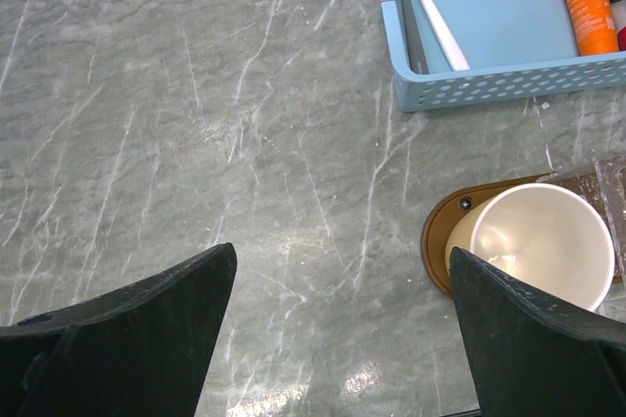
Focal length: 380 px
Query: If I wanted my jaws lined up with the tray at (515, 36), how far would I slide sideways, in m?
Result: 0.156 metres right
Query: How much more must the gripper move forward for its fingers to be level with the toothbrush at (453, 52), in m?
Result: 0.249 metres
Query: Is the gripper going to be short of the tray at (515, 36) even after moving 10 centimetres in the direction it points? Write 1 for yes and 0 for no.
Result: 1
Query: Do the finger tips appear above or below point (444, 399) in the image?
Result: above
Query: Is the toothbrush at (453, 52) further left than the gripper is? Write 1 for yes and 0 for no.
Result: 0
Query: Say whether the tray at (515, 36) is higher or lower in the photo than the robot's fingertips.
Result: higher
